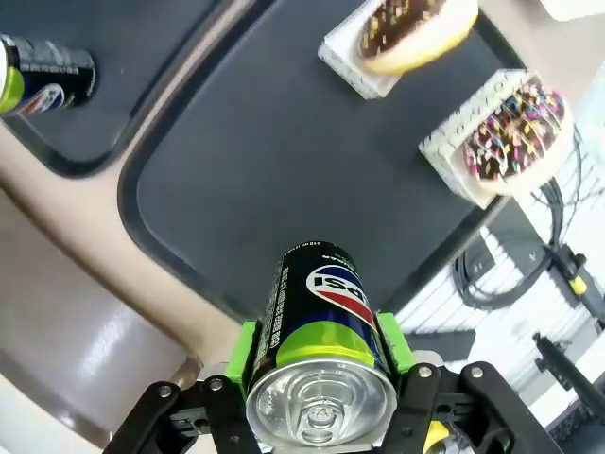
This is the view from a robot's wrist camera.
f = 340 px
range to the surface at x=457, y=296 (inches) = 19.8
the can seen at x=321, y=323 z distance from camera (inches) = 4.3
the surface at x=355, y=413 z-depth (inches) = 3.9
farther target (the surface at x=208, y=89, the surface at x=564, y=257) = surface at x=564, y=257
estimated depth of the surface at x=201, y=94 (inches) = 9.3
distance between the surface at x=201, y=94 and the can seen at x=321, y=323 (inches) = 8.2
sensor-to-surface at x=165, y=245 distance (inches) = 11.0
